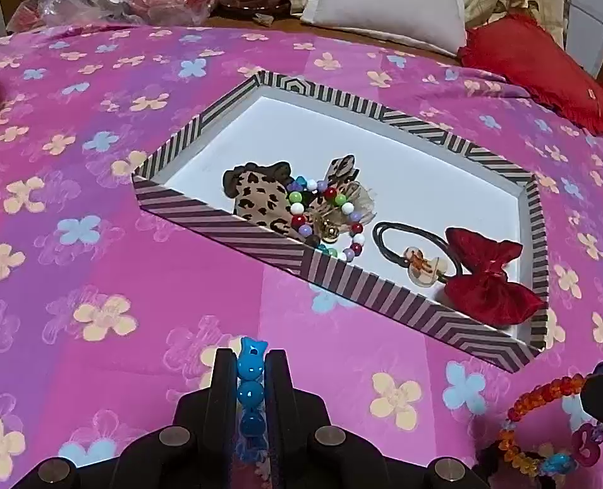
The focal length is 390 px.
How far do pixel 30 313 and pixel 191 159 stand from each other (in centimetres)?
19.7

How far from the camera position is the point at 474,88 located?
0.540 meters

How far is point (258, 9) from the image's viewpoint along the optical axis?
758 mm

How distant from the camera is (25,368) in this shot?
0.196 m

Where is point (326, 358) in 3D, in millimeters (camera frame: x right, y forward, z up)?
(17, 239, -72)

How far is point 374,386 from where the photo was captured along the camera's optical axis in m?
0.230

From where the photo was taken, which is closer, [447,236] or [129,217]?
[129,217]

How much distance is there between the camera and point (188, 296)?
9.98 inches

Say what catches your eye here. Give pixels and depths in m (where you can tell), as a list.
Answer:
- dark hair tie (411,249)
- orange bead bracelet (547,426)
- multicoloured bead bracelet (332,217)
- pink flowered bedspread (63,300): 0.235 m
- red velvet bow (493,281): 0.275 m

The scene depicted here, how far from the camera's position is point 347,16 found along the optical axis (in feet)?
2.556

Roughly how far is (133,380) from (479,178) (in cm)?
38.4

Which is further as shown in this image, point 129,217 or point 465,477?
point 129,217

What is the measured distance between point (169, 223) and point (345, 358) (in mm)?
169

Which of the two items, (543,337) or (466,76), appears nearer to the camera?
(543,337)

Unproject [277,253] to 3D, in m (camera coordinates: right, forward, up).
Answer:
(-0.017, 0.267, -0.006)

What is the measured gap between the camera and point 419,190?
363mm

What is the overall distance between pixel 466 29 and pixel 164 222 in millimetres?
962

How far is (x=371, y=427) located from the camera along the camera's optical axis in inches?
8.35
